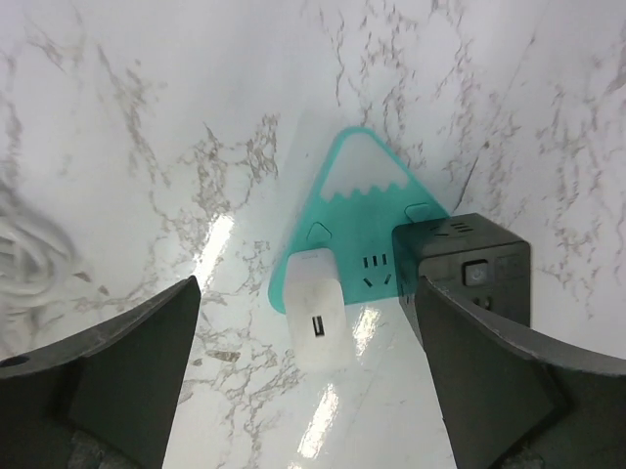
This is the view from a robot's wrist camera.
1. Suppose the fingers open to 20 mm. Is the white adapter too wide to slip between them?
a) No
b) Yes
b)
2. In the wrist camera's frame, what's the left/right, up/down and forward/back translation from the teal power strip located at 353,225 to the white adapter located at 311,290?
a) right by 27 mm / up by 35 mm / back by 45 mm
b) left by 27 mm / up by 35 mm / back by 45 mm
c) right by 27 mm / down by 35 mm / back by 45 mm
d) left by 27 mm / down by 35 mm / back by 45 mm
d)
